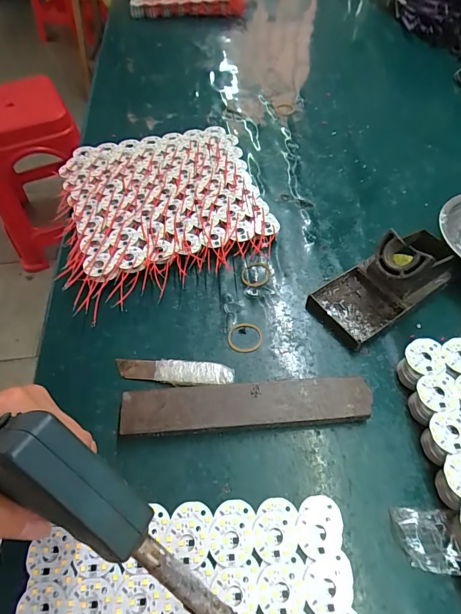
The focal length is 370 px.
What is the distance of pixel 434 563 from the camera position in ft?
0.805

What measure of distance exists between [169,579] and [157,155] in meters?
0.449

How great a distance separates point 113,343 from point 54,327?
6.4 centimetres

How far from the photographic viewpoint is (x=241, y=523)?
263 millimetres

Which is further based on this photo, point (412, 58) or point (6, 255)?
point (6, 255)

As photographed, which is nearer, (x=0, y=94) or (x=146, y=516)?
(x=146, y=516)

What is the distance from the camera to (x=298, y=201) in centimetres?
45.4

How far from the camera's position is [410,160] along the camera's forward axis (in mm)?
500

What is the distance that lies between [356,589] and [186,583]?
12.3 cm

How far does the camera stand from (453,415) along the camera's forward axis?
284 millimetres

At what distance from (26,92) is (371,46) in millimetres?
879

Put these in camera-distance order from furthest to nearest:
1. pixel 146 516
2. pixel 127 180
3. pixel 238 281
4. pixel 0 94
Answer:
pixel 0 94, pixel 127 180, pixel 238 281, pixel 146 516

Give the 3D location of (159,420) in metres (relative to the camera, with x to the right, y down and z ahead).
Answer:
(-0.056, 0.089, 0.289)

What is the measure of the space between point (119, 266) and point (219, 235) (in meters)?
0.110

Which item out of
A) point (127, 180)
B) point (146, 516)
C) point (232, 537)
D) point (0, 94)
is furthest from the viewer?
point (0, 94)

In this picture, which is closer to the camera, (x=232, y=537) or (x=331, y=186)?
(x=232, y=537)

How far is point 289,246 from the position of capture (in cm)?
41.5

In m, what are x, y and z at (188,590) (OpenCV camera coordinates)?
(-0.023, 0.153, 0.198)

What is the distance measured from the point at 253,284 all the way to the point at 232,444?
0.526ft

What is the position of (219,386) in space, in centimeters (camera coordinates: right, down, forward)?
(-1.0, 6.7, 30.8)

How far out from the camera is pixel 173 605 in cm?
23.7

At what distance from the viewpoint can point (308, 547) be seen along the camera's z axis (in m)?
0.255

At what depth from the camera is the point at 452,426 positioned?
27.9 cm
